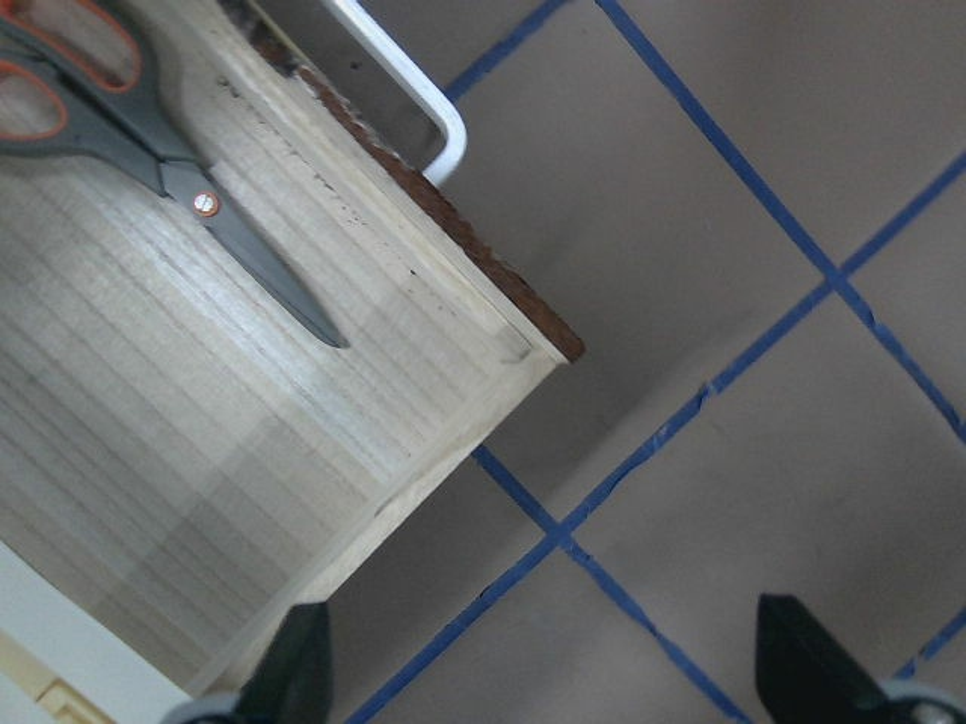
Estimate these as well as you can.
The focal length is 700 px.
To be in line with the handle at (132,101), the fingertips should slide 6.2 in left.
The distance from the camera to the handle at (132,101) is 11.2 in.
